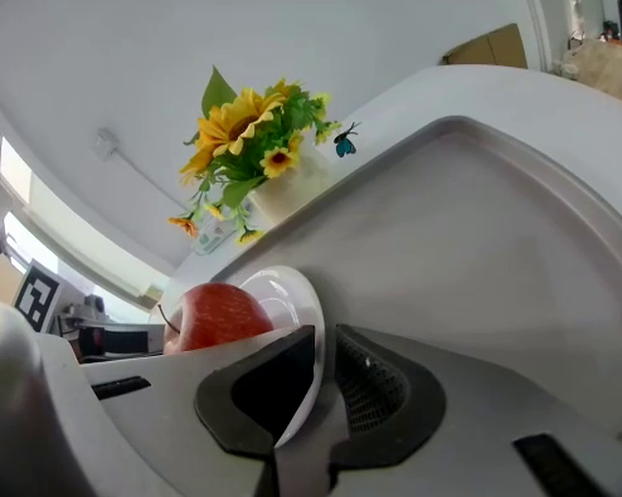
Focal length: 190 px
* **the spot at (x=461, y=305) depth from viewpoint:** 0.080 m
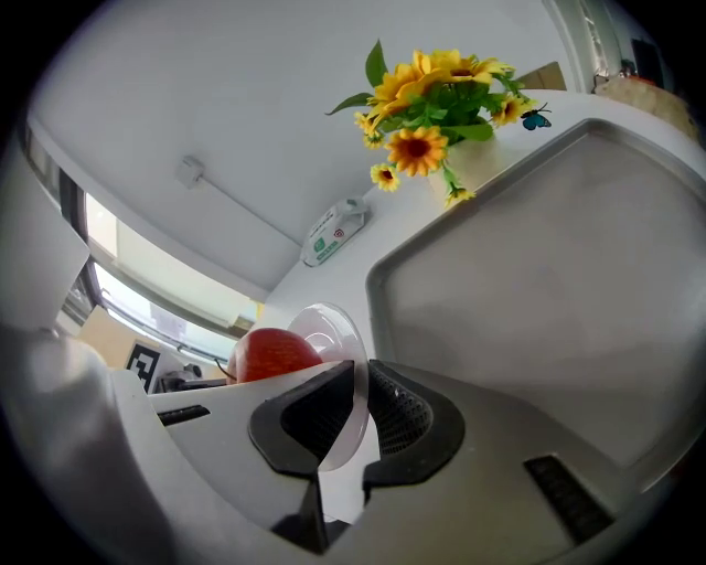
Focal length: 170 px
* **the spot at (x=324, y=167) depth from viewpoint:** 0.457 m
